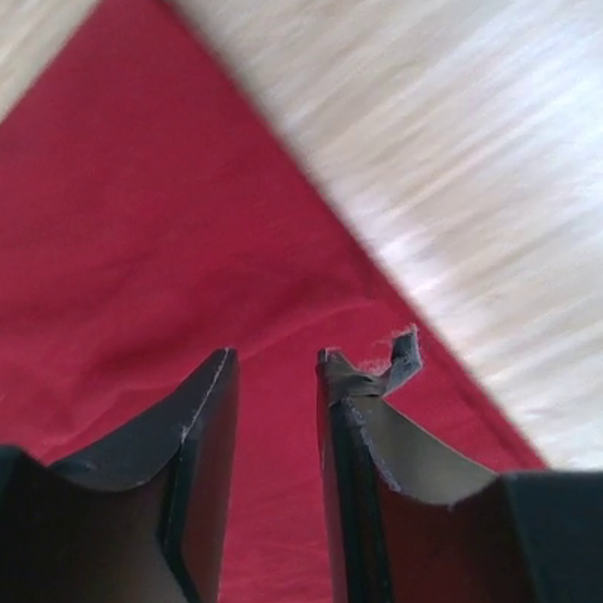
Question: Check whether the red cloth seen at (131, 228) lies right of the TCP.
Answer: no

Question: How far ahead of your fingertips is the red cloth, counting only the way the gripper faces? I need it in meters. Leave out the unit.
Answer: 0.098

